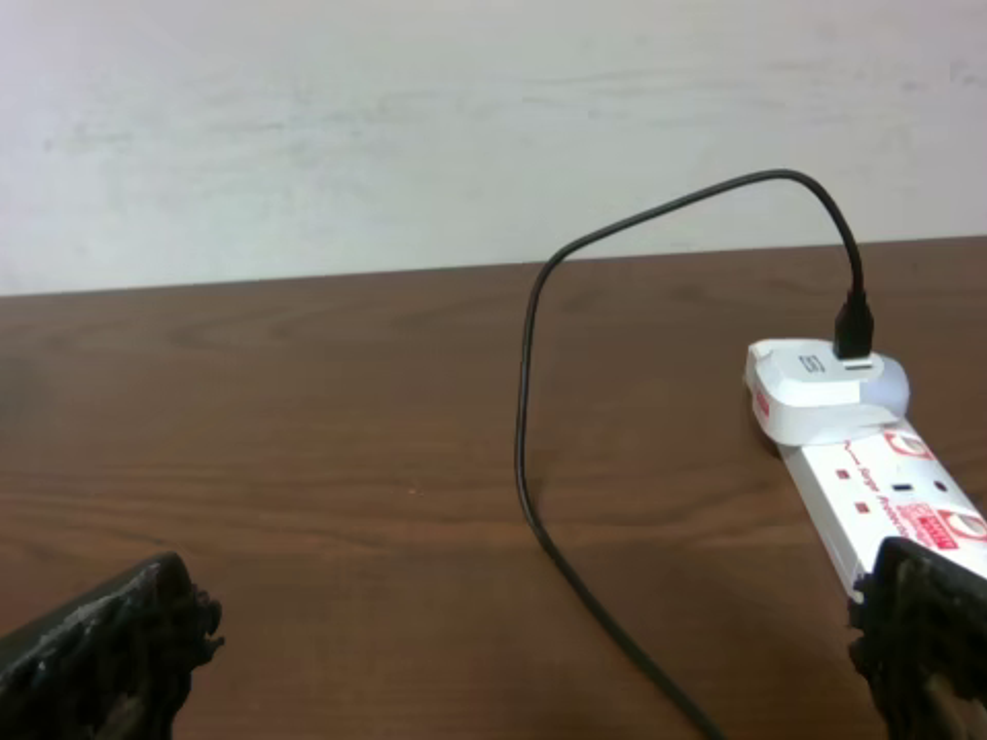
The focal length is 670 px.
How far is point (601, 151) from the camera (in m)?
0.555
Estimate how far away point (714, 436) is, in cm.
37.5
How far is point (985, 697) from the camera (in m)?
0.070
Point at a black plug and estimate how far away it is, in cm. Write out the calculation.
Pixel: (854, 327)
Opposite edges: (853, 292), (853, 358)
Size in the image = 358 - 292 = 66 px
Actual size ≈ 3.2 cm
Depth = focal length · actual size / size in the image = 670 · 3.2 / 66 = 32.5 cm
